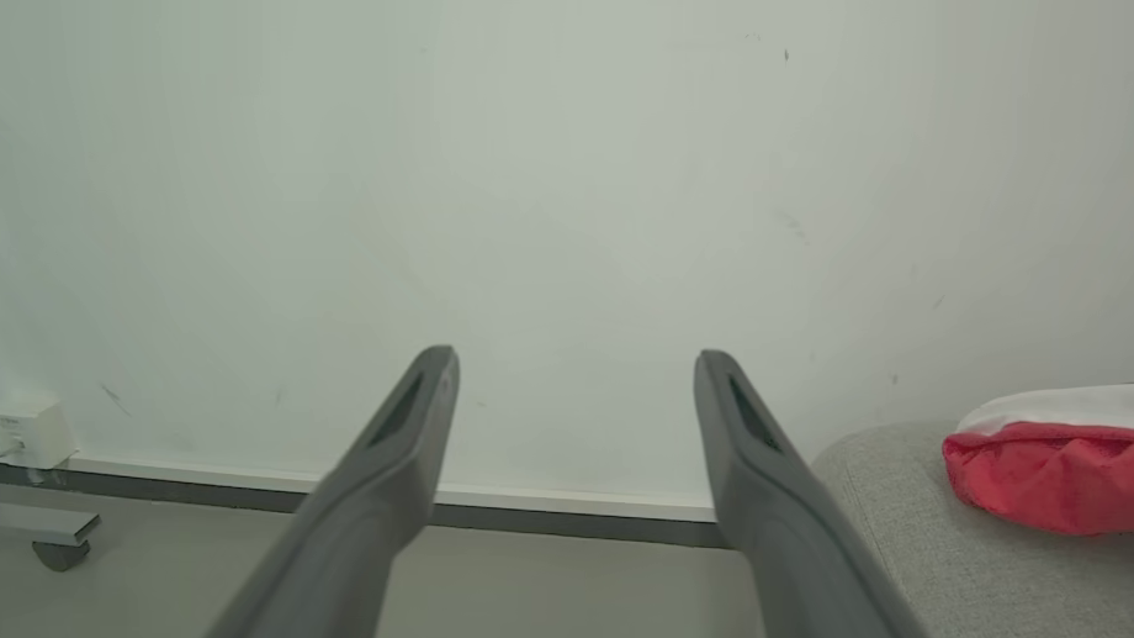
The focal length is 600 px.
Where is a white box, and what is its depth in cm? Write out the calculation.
Position in the image: (28, 423)
Edge pixels: (25, 402), (41, 468)
Span in pixels = sqrt((41 - 25)**2 + (468 - 402)**2) = 68 px
True span ~ 9.8 cm
Depth = focal length * true span / span in pixels = 600 * 9.8 / 68 = 86.5 cm
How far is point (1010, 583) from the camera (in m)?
0.297
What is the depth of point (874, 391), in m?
0.680
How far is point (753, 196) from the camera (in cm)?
61.5
